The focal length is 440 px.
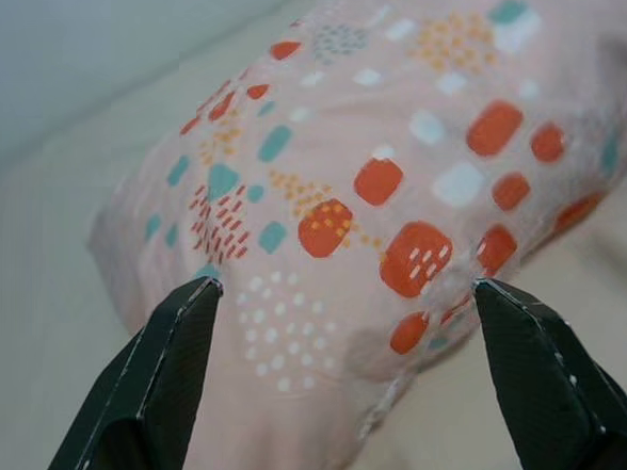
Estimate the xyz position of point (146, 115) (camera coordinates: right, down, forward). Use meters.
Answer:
(-0.326, -0.233, 0.850)

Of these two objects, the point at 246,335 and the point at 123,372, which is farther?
the point at 246,335

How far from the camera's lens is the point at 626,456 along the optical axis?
6.3cm

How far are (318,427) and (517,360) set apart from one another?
7.64 inches

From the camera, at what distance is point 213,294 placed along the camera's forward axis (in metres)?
0.108

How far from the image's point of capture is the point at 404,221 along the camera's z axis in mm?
262

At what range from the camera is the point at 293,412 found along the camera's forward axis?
252 mm

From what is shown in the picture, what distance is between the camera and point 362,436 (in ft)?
0.946

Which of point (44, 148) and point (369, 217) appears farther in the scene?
point (44, 148)

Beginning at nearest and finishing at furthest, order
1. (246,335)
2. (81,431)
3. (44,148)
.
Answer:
(81,431)
(246,335)
(44,148)

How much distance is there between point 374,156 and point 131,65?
2.429 feet

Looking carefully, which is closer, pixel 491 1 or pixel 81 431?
pixel 81 431

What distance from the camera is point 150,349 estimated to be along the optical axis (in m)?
0.078

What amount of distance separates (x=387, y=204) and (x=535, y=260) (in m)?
0.170

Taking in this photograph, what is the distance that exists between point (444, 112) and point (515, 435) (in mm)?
229

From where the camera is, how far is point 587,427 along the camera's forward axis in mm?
66

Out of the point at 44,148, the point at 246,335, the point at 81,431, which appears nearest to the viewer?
the point at 81,431

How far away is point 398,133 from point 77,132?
0.834m

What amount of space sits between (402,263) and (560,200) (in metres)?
0.121

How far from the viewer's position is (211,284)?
0.354ft

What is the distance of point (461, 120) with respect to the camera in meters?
0.275

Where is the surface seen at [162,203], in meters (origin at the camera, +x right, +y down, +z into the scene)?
(-0.122, -0.026, 0.353)

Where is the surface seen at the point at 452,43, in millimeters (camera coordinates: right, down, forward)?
(98, -135, 302)
